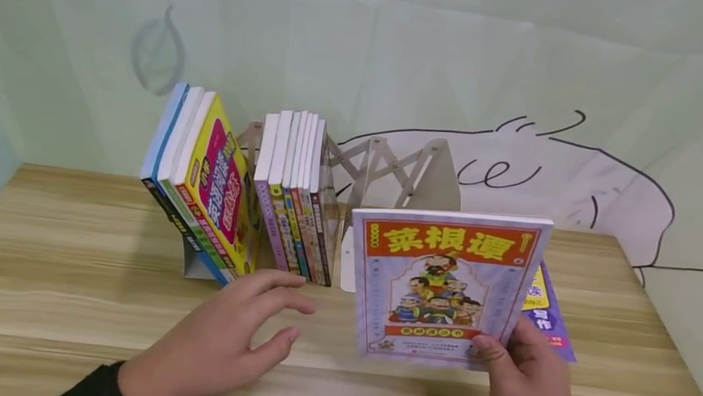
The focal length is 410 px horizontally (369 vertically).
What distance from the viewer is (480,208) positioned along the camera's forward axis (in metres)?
0.71

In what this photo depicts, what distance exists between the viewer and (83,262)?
0.49m

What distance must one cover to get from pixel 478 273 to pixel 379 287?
87mm

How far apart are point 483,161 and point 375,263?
0.34 meters

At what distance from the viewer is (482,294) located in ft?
1.22

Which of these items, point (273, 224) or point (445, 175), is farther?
point (445, 175)

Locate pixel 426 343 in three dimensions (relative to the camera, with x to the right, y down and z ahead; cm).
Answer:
(7.7, 16.6, 42.0)

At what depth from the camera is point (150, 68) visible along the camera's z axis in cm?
48.8

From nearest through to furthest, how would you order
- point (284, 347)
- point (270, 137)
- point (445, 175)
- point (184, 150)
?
1. point (284, 347)
2. point (184, 150)
3. point (270, 137)
4. point (445, 175)

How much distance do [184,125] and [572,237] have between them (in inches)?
25.14

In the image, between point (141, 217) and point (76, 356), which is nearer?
point (76, 356)

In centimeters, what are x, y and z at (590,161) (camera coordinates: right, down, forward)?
(33.6, -5.5, 63.5)

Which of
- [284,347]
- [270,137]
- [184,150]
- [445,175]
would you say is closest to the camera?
[284,347]

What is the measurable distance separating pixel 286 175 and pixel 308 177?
2.3 centimetres

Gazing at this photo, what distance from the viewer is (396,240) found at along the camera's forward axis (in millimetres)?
346

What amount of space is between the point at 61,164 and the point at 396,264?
542 mm

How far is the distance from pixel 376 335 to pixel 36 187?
54.5cm

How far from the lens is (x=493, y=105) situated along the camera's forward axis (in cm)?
56.6

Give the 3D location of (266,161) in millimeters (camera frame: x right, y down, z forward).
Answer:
(-89, -43, 423)

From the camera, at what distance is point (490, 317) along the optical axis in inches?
15.43

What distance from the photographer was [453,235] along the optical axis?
0.34m

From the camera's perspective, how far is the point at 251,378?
30.4cm

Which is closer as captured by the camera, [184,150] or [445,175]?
[184,150]
